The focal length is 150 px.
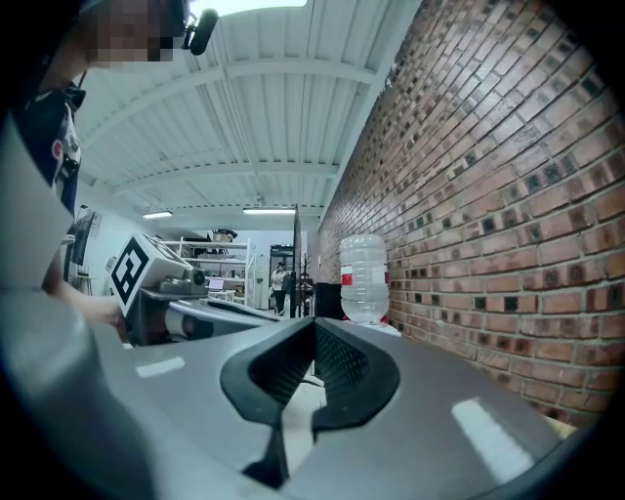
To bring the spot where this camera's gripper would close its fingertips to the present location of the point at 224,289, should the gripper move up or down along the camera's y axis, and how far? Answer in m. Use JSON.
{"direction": "down", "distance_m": 0.867}

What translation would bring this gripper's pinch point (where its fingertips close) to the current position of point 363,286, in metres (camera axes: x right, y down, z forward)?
(0.218, 0.126, 0.541)

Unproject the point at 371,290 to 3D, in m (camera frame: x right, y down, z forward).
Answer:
(0.246, 0.197, 0.640)

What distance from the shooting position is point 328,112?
1352 millimetres

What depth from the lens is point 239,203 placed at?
340.6cm

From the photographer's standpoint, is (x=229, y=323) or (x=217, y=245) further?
(x=217, y=245)

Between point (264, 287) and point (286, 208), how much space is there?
236.7 centimetres

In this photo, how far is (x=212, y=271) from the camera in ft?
10.818

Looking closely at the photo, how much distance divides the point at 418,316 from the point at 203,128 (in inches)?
112.02

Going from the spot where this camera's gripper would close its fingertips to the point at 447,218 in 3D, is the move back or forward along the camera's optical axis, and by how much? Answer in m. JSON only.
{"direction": "forward", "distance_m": 0.357}

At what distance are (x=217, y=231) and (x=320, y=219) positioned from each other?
8.677 ft

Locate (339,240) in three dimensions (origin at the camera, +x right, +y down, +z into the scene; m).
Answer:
(0.301, -0.097, 2.038)

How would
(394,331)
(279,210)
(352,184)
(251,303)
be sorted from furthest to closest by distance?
(251,303) → (279,210) → (352,184) → (394,331)

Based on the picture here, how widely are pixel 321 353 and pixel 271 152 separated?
8.256 ft

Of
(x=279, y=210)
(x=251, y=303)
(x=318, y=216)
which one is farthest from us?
(x=318, y=216)

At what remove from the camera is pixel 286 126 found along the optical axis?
1.532 meters

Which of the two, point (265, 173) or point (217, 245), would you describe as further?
point (217, 245)

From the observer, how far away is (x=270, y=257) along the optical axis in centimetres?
412.8

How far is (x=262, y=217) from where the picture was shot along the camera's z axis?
3692 millimetres

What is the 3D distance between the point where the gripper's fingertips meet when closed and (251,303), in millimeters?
3880

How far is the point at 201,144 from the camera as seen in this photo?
5.089 feet

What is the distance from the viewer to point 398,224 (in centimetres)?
78.3

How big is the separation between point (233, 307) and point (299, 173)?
7.925ft

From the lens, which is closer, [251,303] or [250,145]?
[250,145]

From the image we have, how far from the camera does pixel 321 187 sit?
294.0 centimetres

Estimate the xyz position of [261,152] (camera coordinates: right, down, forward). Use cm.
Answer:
(-86.4, -144.9, 194.0)

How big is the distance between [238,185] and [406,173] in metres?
3.025
